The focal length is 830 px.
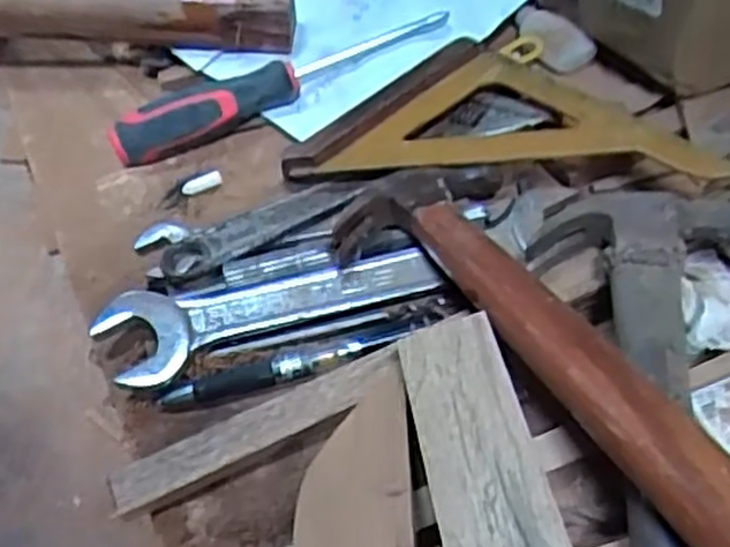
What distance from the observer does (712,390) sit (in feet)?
1.089

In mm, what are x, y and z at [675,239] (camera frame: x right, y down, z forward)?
(136, -15, 362)

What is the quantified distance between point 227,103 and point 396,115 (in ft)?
0.332

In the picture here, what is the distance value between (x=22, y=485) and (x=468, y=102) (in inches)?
35.22

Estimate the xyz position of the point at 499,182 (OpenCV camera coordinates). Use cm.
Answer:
(7.0, -4.7, 43.4)

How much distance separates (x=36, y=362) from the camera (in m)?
1.256

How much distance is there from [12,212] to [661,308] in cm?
132.9

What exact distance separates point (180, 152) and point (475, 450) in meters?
0.282

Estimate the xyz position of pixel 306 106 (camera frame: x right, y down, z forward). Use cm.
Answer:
(-3.5, -10.0, 50.2)

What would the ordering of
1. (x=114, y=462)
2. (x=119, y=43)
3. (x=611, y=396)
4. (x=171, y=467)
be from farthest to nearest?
(x=114, y=462), (x=119, y=43), (x=171, y=467), (x=611, y=396)

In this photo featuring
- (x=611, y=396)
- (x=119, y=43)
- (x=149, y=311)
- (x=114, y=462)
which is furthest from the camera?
(x=114, y=462)

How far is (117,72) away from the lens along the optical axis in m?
0.560

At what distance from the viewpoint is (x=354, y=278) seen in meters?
0.411

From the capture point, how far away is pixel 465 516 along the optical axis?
0.280 meters

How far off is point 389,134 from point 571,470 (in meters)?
0.203

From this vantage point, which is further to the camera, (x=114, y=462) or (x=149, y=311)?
(x=114, y=462)

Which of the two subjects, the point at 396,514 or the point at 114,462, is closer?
the point at 396,514

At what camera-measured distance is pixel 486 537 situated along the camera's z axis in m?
0.271

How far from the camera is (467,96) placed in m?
0.469

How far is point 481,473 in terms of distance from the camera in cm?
29.1

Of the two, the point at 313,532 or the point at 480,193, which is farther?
the point at 480,193

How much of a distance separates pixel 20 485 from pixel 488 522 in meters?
0.982

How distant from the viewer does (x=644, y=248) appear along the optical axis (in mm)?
361
